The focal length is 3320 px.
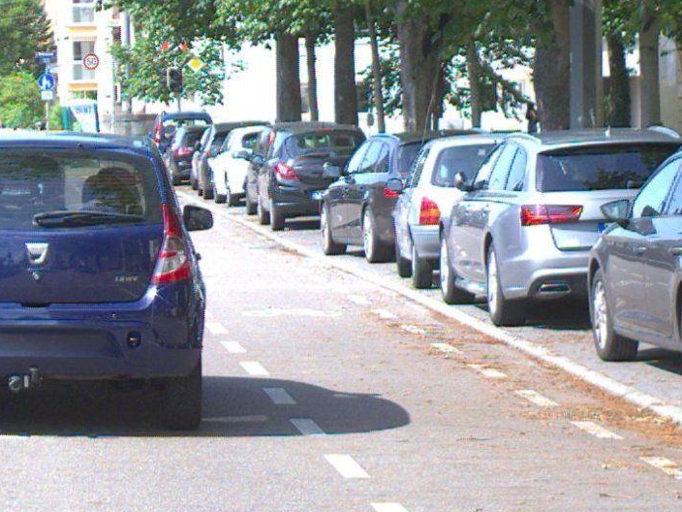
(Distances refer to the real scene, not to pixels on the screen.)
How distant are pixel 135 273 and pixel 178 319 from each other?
30cm

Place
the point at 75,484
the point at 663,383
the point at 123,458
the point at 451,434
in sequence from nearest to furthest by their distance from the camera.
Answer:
the point at 75,484, the point at 123,458, the point at 451,434, the point at 663,383

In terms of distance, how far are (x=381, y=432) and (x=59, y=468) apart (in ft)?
8.41

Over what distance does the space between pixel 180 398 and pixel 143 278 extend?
33.3 inches

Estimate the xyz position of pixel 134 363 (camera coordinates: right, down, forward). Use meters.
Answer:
(-0.99, 0.51, 15.86)

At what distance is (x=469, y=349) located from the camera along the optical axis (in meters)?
23.1

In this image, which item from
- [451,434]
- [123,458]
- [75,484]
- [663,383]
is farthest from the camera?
[663,383]

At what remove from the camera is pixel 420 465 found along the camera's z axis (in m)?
15.4

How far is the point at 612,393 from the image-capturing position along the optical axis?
19.8 metres

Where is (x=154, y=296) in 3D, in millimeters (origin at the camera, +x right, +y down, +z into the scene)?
(-897, 193, 15953)

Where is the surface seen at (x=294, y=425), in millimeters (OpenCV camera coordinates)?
(-238, 875, 17306)

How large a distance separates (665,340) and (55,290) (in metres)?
6.52

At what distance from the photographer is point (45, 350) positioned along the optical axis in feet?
52.3

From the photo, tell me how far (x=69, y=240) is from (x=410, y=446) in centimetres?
195

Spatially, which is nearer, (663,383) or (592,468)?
(592,468)

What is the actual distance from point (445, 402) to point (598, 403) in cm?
87

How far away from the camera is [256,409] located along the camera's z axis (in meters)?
18.2

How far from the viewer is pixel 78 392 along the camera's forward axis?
1640 cm

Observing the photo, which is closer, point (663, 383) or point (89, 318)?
point (89, 318)

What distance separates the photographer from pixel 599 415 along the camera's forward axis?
1825 centimetres

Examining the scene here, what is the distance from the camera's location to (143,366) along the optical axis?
15838mm

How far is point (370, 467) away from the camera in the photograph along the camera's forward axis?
1511 cm
